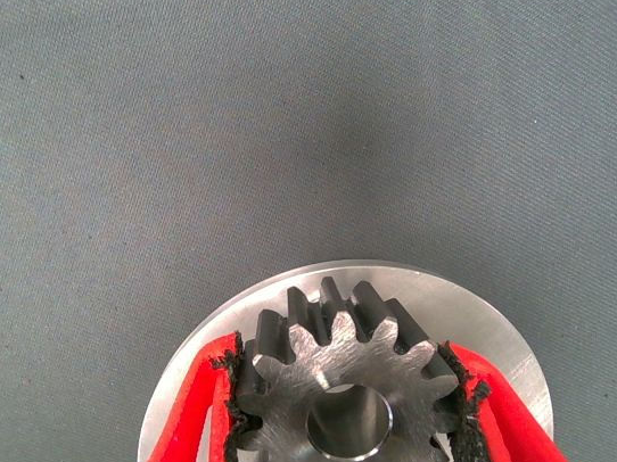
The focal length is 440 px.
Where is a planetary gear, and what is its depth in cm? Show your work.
Position in the image: (344, 407)
Endpoints: (237, 393), (446, 399)
Size in pixels = √((446 - 237)² + (399 - 393)²) = 209 px
Actual size ≈ 3.9 cm
Distance from the camera = focal length · actual size / size in pixels = 440 · 3.9 / 209 = 8.2 cm
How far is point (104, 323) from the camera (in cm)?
13.0
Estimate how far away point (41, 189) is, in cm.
12.0
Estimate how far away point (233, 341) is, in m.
0.09
